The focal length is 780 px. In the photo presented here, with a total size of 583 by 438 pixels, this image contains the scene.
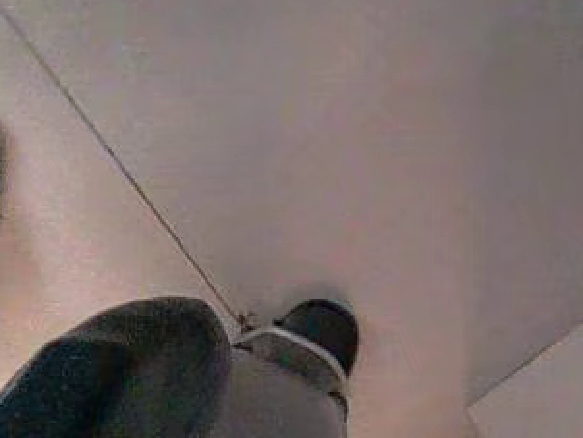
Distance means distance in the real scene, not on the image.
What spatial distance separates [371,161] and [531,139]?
12.2 centimetres

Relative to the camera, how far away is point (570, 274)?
1.890ft

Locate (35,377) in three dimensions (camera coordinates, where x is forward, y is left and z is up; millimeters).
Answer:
(74, 23, -15)

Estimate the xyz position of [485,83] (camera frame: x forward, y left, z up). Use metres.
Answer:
(0.577, -0.145, 0.101)

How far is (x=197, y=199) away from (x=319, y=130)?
0.104 meters

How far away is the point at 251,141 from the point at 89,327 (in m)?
0.516

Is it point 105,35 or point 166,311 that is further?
point 105,35

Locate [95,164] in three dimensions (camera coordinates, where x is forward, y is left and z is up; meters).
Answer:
(0.612, 0.144, 0.039)

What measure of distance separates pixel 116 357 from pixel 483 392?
0.558m

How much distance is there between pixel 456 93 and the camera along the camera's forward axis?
58.0cm

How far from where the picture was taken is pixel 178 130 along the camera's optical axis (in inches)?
23.58

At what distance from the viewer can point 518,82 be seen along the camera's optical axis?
0.575 m

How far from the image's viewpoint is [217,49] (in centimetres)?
59.5

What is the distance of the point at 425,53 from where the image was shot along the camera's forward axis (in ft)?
1.900

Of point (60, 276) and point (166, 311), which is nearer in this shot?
point (166, 311)

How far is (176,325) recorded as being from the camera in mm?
90

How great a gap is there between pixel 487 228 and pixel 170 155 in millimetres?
243

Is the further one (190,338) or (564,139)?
(564,139)

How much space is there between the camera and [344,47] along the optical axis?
58.5cm

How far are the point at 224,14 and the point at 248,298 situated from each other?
210 millimetres

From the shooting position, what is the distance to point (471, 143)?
0.582 m
